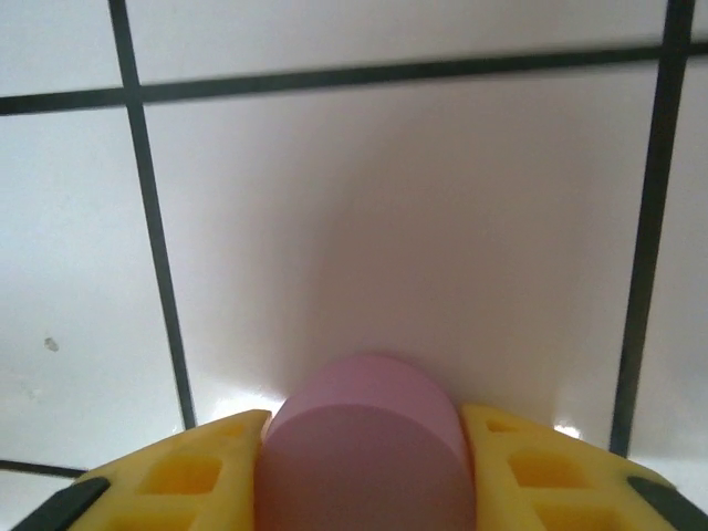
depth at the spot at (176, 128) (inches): 4
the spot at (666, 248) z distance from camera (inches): 3
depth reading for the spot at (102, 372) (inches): 4
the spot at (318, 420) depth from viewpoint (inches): 3
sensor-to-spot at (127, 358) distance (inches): 4
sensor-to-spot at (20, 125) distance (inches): 4
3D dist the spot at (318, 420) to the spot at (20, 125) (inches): 4
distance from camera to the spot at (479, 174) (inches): 3
